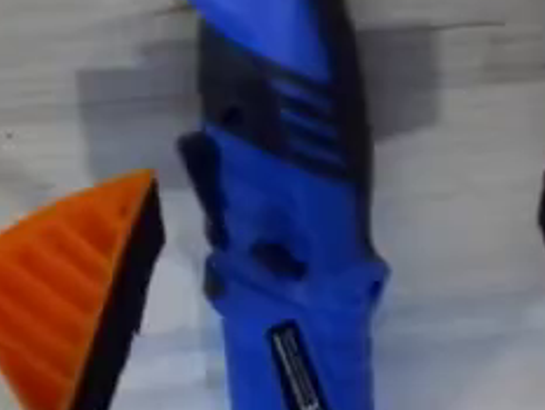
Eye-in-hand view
Operator: Any idea how far the spot at pixel (286, 270) is from the spot at pixel (101, 137)? Use cm. Digits only.
Robot: 7.3
Operator: What's the range from the camera to the spot at pixel (19, 179)? Use cm. Digits only.
Robot: 27.3
Operator: How far away does the spot at pixel (323, 289) sit from the point where this was shot? Use cm. Digits only.
Robot: 24.9
Operator: Relative to the camera, is the spot at pixel (457, 275) nearer than the spot at pixel (113, 19)?
Robot: No
